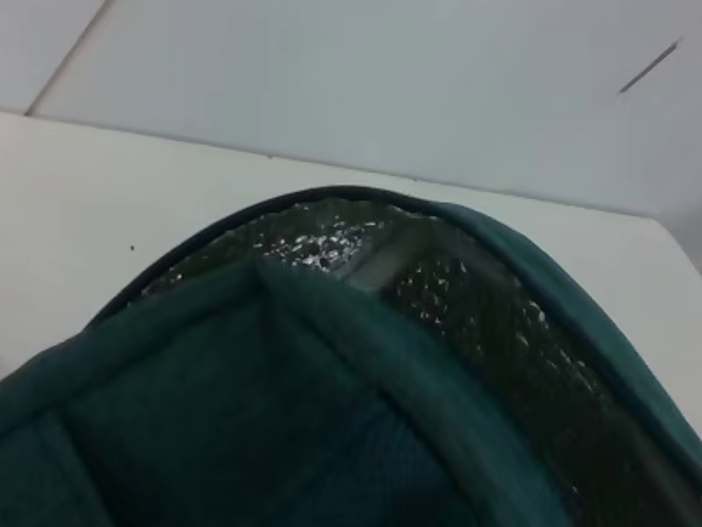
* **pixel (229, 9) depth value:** 17.3 in
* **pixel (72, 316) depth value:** 15.1 in
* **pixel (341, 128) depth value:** 22.0 in
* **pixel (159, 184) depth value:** 18.6 in
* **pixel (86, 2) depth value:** 15.7 in
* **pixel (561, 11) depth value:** 22.0 in
